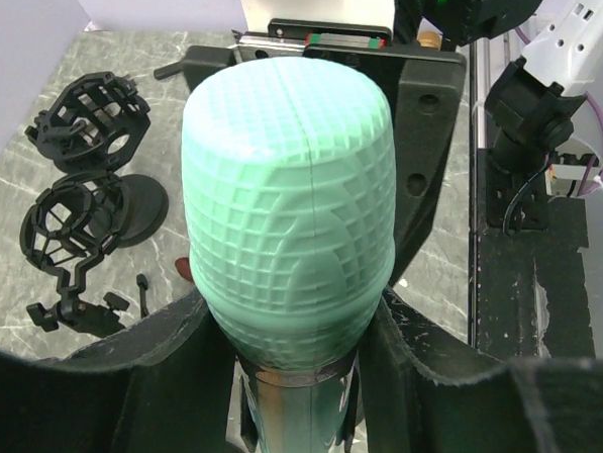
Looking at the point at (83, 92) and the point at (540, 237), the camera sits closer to the point at (83, 92).
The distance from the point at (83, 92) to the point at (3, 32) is 393 millimeters.
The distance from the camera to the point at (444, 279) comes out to 494 millimeters.
